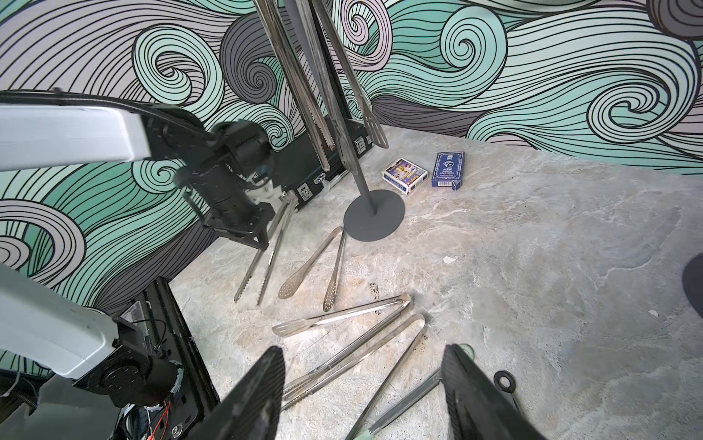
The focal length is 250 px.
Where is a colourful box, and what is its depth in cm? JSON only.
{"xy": [404, 175], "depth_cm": 59.0}
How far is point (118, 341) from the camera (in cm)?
34.8
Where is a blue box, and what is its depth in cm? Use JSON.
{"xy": [447, 175], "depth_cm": 54.8}
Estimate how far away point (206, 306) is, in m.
0.554
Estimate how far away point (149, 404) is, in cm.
39.9
